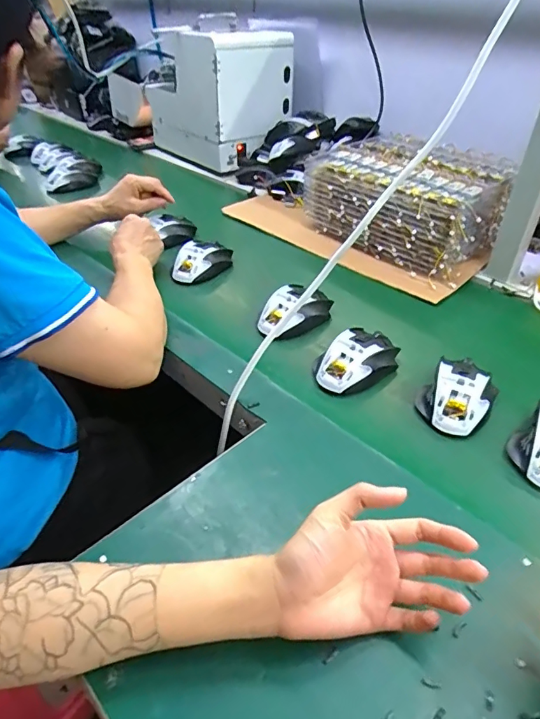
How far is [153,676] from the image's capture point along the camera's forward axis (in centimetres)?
31.9

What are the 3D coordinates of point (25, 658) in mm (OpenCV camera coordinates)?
(-152, 186, 296)

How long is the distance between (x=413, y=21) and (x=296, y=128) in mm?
285

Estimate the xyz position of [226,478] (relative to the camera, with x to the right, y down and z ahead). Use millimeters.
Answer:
(-41, 111, 444)

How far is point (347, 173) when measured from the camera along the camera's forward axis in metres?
0.78

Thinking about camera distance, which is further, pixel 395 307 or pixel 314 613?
pixel 395 307

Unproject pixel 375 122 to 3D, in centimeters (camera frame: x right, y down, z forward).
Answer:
(22.2, -50.1, 100.4)

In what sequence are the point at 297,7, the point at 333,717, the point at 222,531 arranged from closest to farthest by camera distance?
the point at 333,717, the point at 222,531, the point at 297,7

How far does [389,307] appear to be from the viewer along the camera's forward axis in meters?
0.69

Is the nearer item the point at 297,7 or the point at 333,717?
the point at 333,717

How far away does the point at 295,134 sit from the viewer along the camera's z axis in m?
1.03

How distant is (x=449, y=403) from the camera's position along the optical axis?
499mm

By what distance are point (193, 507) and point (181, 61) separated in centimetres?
97.7

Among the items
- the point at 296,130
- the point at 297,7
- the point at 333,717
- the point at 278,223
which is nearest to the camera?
the point at 333,717

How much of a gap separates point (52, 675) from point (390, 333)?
0.53 m

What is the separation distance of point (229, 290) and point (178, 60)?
0.61 m

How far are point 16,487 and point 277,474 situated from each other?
32.8cm

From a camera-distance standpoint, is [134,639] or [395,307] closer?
[134,639]

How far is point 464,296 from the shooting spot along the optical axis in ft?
2.31

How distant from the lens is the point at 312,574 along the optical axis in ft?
0.99

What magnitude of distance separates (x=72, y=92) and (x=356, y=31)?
80.4cm

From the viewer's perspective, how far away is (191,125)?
1.06m

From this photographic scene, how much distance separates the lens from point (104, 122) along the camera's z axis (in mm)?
1384
